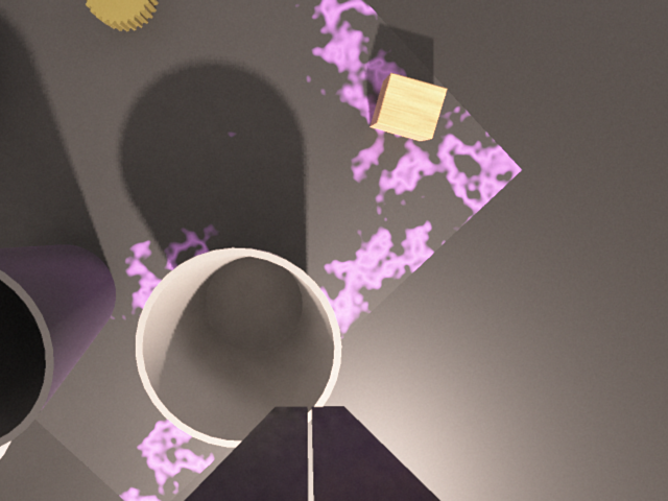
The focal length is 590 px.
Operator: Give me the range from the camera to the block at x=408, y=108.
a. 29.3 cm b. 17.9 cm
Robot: a. 29.3 cm
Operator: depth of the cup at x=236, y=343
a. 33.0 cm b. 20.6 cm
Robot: a. 33.0 cm
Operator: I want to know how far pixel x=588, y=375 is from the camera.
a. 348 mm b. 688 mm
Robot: a. 348 mm
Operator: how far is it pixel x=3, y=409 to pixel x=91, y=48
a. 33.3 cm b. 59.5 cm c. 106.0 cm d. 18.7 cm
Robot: d. 18.7 cm
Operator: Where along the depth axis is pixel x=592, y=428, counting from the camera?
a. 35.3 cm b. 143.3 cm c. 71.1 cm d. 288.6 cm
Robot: a. 35.3 cm
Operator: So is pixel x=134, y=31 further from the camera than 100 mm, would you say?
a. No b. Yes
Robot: b. Yes
